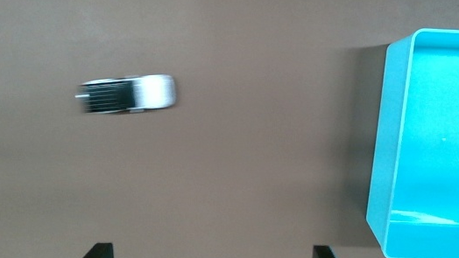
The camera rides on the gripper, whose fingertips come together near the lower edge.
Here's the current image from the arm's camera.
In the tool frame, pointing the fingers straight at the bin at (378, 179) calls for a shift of 8.9 inches to the right and 2.2 inches down.
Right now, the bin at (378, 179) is 16.2 inches from the gripper tips.
